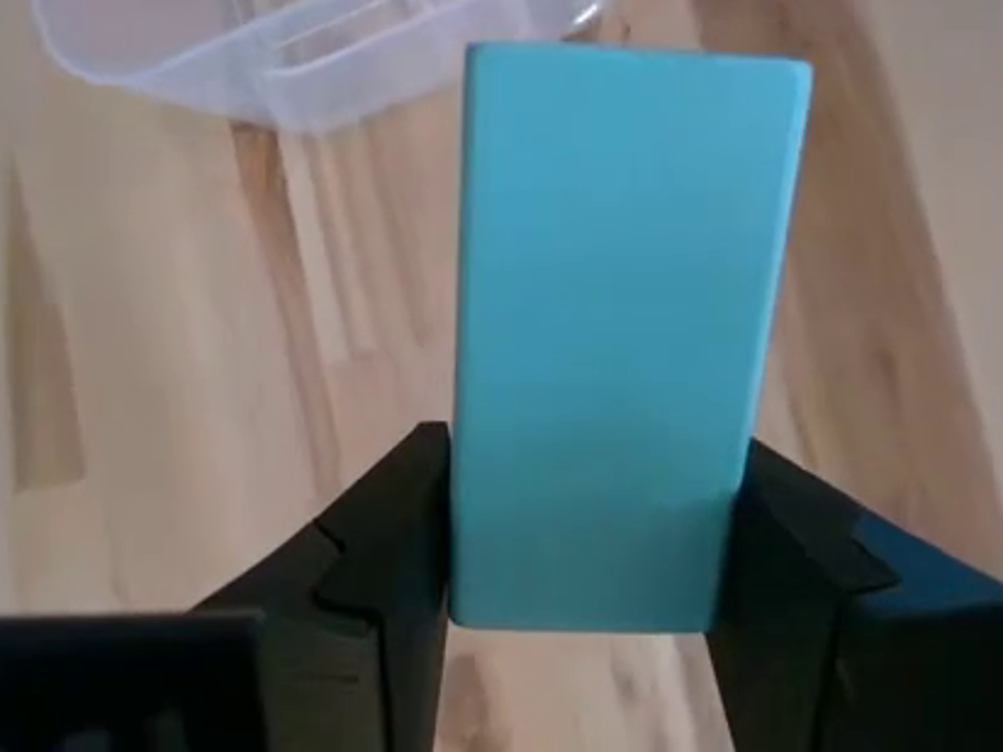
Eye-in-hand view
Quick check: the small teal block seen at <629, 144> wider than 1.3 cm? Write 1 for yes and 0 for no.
1
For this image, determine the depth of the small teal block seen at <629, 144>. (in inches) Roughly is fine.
3 in.
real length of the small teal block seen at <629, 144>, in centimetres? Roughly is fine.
6 cm.
